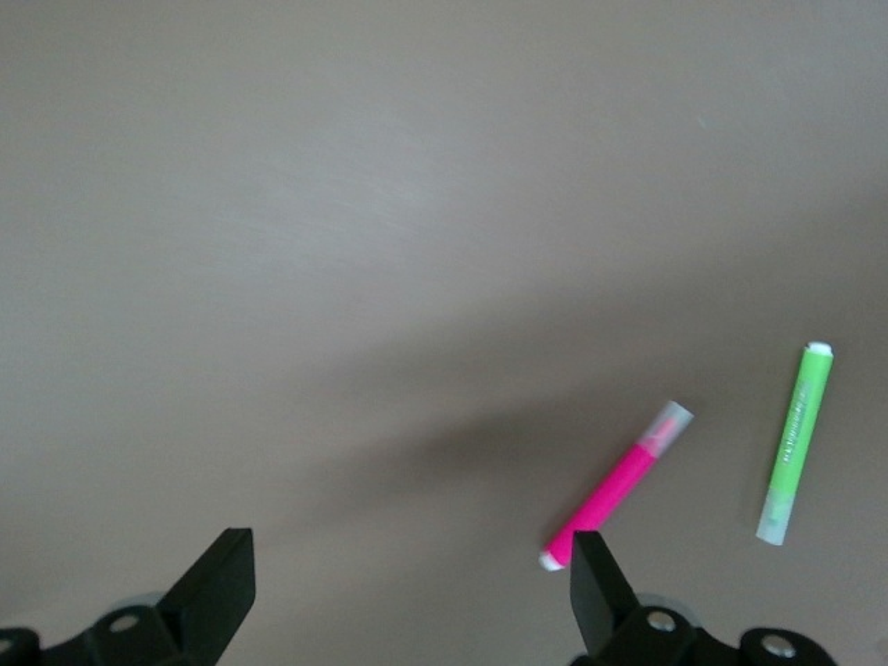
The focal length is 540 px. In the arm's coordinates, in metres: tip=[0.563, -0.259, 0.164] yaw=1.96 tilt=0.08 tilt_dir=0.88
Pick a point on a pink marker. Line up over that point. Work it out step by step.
Pink marker: pixel (618, 490)
Spot straight below the gripper: (421, 396)
Gap right in the picture ≈ 0.122 m
Gap up in the picture ≈ -0.061 m
Picture right, in the arm's axes = (cos(yaw), sin(yaw)) = (cos(1.96), sin(1.96)) = (-0.379, 0.925)
Picture up, in the arm's axes = (-sin(yaw), cos(yaw)) = (-0.925, -0.379)
Move = gap right * picture right + gap up * picture up = 0.122 * (-0.379, 0.925) + (-0.061) * (-0.925, -0.379) = (0.010, 0.136) m
Target = tip + move = (0.563, -0.259) + (0.010, 0.136) = (0.573, -0.123) m
Distance to move = sqrt(0.010^2 + 0.136^2) = 0.136 m
Lined up already (within 0.02 m)? 0.136 >= 0.02, so no
